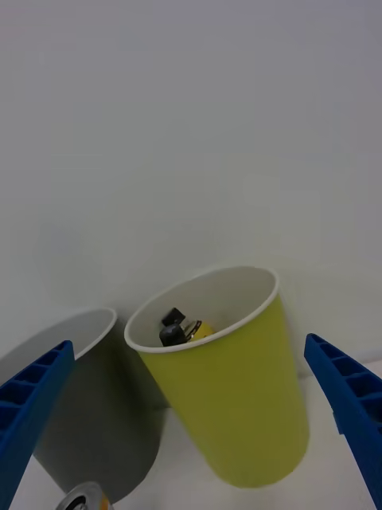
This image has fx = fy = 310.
The estimate for the length of the light green bin near 227,382 is 0.28 meters.
The breadth of the light green bin near 227,382 is about 0.16 meters.
Depth-wise, of the gray bin near 76,414 and the light green bin near 227,382, the nearer is the light green bin.
